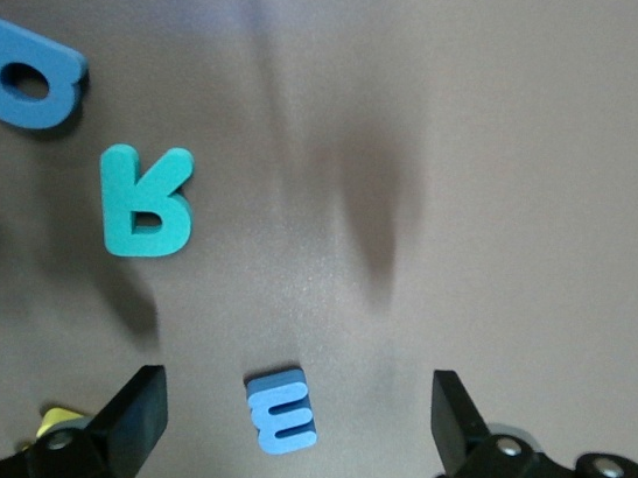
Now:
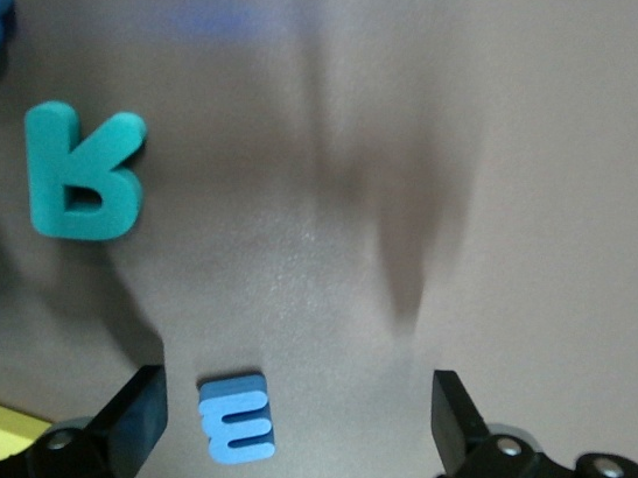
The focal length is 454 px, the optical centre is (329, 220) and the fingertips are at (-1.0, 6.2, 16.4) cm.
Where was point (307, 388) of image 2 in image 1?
[341, 379]
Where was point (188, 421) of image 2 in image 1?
[238, 415]
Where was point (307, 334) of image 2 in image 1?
[338, 327]
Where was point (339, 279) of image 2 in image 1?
[362, 275]
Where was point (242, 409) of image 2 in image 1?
[285, 401]
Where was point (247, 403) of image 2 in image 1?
[290, 395]
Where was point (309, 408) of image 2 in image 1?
[344, 397]
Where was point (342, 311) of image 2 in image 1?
[366, 305]
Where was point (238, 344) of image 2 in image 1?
[278, 341]
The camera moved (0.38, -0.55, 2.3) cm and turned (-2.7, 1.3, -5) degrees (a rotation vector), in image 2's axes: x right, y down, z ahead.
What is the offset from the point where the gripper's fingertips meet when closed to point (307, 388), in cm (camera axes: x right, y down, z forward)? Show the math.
In image 1: (341, 379)
Lens distortion: small
With the camera's turn undone = (341, 379) rotated by (2.7, -1.3, 5) degrees = (318, 355)
Shift in y = 355 - 388 = -33 px
Pixels from centre = 355 - 220 = 135 px
Depth = (focal length * move down - pixels from centre * move ahead) / shift = (454 * (-0.55) - 135 * 2.3) / (-33) = (-249.7 - 310.5) / (-33) = -560.2 / (-33) = 17.0 cm
Right of the camera = (x - centre x) * depth / focal length = (307 - 329) * 17.0 / 454 = -0.8 cm
Down from the camera = (y - centre y) * depth / focal length = (388 - 220) * 17.0 / 454 = 6.3 cm
From the fingertips = (right, down, depth) - fingertips = (-0.8, 6.3, 17.0) - (-1.0, 6.2, 16.4) = (0.2, 0.1, 0.6) cm
Would the fingertips close on that exact spot? maybe
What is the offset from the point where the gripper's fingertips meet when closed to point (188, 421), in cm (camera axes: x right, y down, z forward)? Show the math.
In image 1: (238, 415)
Lens distortion: small
With the camera's turn undone = (238, 415) rotated by (2.7, -1.3, 5) degrees = (213, 382)
Shift in y = 382 - 421 = -39 px
Pixels from centre = 382 - 220 = 162 px
Depth = (focal length * move down - pixels from centre * move ahead) / shift = (454 * (-0.55) - 162 * 2.3) / (-39) = (-249.7 - 372.6) / (-39) = -622.3 / (-39) = 16.0 cm
Right of the camera = (x - centre x) * depth / focal length = (188 - 329) * 16.0 / 454 = -5.0 cm
Down from the camera = (y - centre y) * depth / focal length = (421 - 220) * 16.0 / 454 = 7.1 cm
From the fingertips = (right, down, depth) - fingertips = (-5.0, 7.1, 16.0) - (-1.0, 6.2, 16.4) = (-4.0, 0.9, -0.4) cm
Would the fingertips close on that exact spot? maybe
